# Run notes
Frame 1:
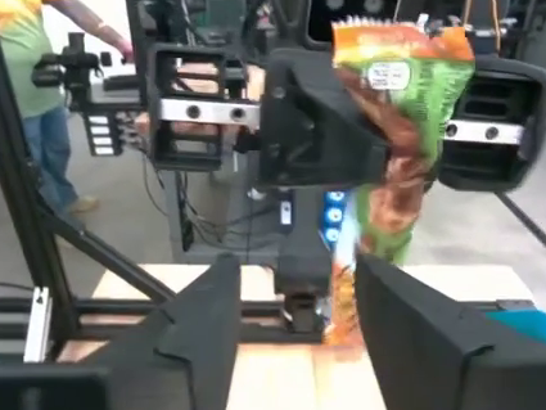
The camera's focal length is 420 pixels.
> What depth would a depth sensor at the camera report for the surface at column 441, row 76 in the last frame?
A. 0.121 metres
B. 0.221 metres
A.
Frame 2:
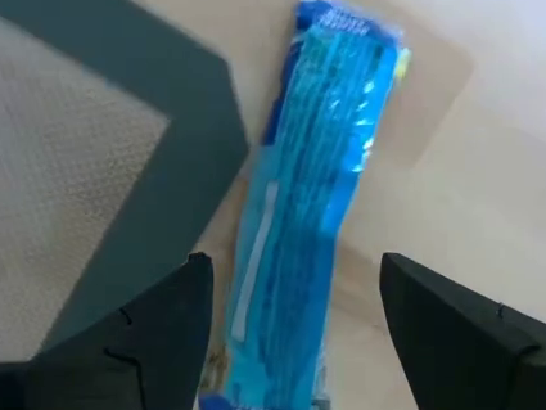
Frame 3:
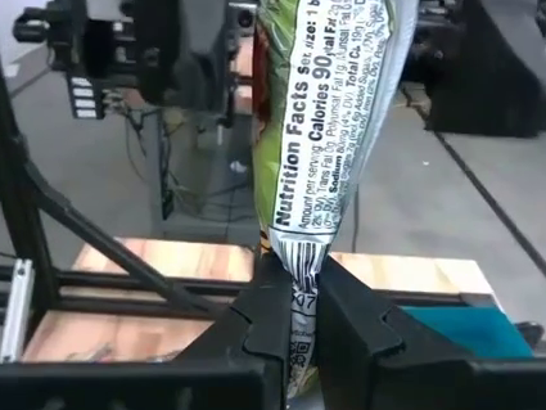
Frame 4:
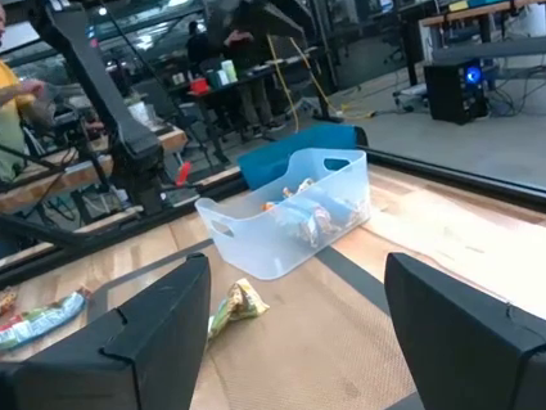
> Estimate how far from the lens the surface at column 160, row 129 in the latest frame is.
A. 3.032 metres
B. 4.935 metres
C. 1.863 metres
C.
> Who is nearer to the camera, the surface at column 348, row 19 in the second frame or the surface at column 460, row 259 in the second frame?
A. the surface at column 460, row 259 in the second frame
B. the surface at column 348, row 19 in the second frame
B.
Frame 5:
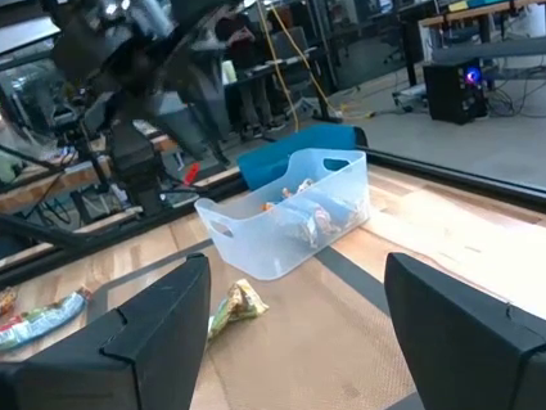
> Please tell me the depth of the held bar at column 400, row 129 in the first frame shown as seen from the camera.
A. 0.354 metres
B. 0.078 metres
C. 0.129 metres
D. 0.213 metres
C.
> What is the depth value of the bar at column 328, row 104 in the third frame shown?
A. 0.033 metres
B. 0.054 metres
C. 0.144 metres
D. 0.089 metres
D.
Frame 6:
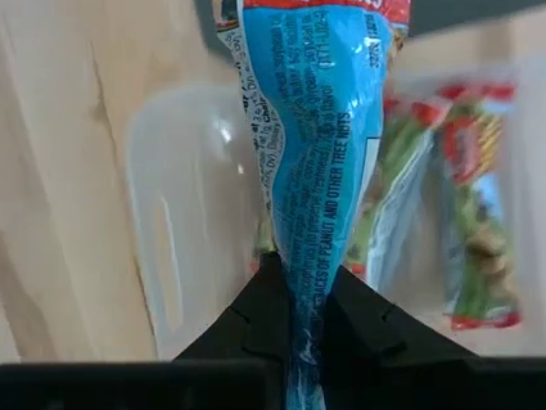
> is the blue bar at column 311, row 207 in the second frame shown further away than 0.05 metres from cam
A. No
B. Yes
B.
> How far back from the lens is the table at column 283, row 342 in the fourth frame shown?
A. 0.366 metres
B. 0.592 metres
A.
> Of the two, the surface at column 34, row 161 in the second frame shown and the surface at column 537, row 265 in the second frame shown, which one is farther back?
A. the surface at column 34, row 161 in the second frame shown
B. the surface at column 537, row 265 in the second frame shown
B.
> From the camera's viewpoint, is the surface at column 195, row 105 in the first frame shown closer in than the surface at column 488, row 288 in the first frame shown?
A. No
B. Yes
B.
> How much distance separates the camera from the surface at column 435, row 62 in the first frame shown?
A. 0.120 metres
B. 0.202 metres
A.
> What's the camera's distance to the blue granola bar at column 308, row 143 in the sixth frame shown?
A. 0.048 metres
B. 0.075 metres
B.
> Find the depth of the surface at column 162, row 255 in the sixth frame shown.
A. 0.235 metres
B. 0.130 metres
A.
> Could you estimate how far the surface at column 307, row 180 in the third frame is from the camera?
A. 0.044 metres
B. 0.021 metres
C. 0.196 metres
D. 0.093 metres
D.
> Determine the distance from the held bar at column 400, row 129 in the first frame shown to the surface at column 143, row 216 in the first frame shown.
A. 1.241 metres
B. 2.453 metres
B.
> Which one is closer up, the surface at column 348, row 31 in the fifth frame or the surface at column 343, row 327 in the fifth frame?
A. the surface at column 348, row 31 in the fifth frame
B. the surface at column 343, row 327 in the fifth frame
B.
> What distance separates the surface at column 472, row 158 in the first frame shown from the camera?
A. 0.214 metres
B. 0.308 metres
A.
